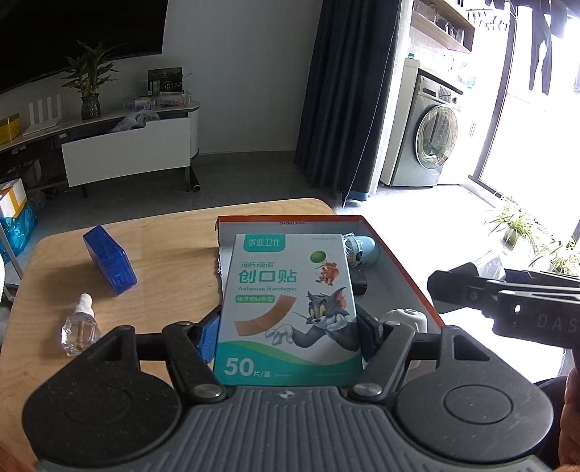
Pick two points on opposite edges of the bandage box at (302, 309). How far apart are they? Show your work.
True size ≈ 6.5 cm
Edges: (222, 309), (354, 309)
Apparent size = 354 - 222 = 132 px
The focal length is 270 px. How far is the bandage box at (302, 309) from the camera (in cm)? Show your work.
Distance from the camera = focal length · true size / apparent size = 270 · 6.5 / 132 = 13.3 cm
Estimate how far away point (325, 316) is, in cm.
12.7
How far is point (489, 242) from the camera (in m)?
1.426
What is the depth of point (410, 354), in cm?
8.7
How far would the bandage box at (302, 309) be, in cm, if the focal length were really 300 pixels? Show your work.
Distance from the camera = focal length · true size / apparent size = 300 · 6.5 / 132 = 14.8 cm
